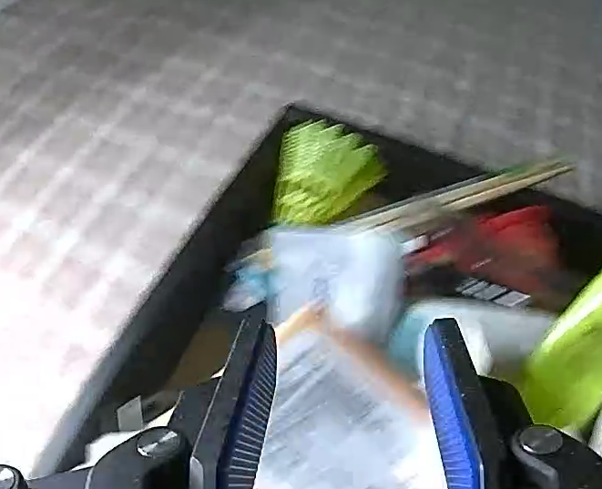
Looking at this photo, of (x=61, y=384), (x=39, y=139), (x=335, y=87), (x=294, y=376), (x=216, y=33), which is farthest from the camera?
(x=216, y=33)

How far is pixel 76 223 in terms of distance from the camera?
0.348 meters

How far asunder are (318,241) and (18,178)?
236 millimetres

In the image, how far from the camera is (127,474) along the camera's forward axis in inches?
2.90

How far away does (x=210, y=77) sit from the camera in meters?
0.445

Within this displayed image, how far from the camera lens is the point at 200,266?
29.2 cm

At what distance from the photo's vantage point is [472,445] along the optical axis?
0.253 ft

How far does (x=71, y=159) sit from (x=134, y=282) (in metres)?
0.121

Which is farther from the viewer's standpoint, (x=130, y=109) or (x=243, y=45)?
(x=243, y=45)

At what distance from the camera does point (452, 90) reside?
1.495ft

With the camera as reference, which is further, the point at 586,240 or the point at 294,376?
the point at 586,240

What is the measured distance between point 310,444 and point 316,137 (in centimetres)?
19.0

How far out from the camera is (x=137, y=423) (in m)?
0.237

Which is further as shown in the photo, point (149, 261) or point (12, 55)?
point (12, 55)

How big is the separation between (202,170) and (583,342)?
0.267 metres

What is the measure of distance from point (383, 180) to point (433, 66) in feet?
0.631

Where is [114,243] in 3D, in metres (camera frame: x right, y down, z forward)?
(-0.118, 0.001, 0.340)

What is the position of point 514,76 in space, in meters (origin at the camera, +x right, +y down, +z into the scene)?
(0.198, -0.155, 0.477)

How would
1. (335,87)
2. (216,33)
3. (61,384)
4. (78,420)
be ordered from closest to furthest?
1. (78,420)
2. (61,384)
3. (335,87)
4. (216,33)

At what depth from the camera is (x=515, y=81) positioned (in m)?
0.471

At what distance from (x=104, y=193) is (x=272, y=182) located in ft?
0.394

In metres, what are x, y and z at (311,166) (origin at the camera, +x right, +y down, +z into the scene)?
(0.006, -0.045, 0.322)

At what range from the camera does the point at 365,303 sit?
24.9 cm
